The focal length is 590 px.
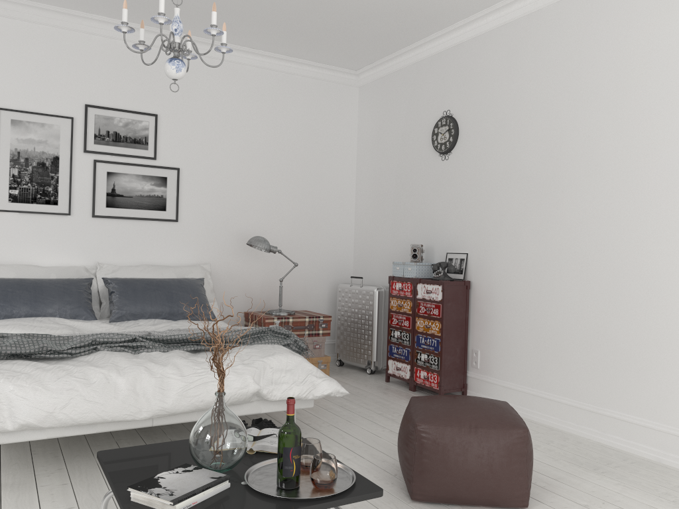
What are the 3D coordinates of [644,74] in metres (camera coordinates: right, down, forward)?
(1.80, -1.06, 3.47)

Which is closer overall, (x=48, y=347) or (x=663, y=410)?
(x=48, y=347)

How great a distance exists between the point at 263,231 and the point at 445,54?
7.64 ft

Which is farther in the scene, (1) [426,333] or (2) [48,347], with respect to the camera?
(1) [426,333]

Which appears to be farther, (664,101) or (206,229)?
(206,229)

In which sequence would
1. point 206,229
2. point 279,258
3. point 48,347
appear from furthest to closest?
point 279,258 → point 206,229 → point 48,347

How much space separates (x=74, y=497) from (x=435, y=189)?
3.60m

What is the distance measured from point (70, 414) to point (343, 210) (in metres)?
3.89

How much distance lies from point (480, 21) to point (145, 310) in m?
3.45

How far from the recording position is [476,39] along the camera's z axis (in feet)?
15.5

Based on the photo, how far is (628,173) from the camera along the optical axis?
3540 mm

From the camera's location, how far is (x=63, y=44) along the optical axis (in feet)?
15.8

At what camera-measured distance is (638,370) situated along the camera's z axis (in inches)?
136

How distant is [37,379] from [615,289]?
3.24m

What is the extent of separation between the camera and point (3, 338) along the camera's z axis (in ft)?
10.5

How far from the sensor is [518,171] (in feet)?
14.1

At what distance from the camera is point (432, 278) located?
15.5ft

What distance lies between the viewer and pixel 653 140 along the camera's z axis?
11.2ft

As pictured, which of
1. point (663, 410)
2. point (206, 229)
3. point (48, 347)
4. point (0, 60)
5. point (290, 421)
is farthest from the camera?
point (206, 229)

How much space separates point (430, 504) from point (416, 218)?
3.06 meters

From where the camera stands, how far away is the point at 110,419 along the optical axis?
9.22 ft

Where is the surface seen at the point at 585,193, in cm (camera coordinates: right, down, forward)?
(159, -39, 380)

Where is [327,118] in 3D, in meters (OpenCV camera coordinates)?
(-0.12, -1.40, 6.07)
